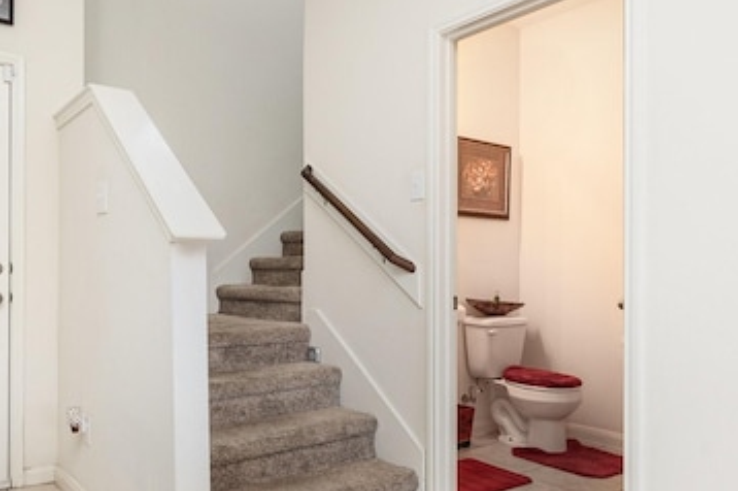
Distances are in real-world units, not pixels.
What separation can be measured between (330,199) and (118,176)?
3.41 feet

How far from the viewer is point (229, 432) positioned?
2.39 metres

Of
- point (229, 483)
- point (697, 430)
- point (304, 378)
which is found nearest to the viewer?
point (697, 430)

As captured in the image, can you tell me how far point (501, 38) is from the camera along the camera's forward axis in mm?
4230

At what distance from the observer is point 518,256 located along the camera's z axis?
4292mm

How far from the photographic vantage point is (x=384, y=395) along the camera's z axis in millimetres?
2707

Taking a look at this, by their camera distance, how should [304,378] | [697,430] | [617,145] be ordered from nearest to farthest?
1. [697,430]
2. [304,378]
3. [617,145]

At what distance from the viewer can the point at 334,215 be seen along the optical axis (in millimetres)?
2993

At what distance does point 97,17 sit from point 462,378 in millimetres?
3063

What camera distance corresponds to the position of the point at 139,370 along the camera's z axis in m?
2.00

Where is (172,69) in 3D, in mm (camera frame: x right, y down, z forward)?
(-1238, -1086, 3838)

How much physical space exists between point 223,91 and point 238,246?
1.02 m

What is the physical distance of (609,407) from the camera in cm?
378

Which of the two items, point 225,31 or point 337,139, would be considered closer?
point 337,139

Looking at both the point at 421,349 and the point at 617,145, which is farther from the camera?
the point at 617,145

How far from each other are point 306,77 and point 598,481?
2542mm

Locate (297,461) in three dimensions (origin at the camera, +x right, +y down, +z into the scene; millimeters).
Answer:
(-299, 895, 2453)

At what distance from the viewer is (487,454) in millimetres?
3565

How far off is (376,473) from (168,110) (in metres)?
2.56

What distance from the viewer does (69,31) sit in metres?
3.00

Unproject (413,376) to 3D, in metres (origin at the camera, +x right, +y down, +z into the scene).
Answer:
(0.18, 0.56, 2.59)

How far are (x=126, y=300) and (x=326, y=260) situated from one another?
1.14 m

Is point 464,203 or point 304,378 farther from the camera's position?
point 464,203
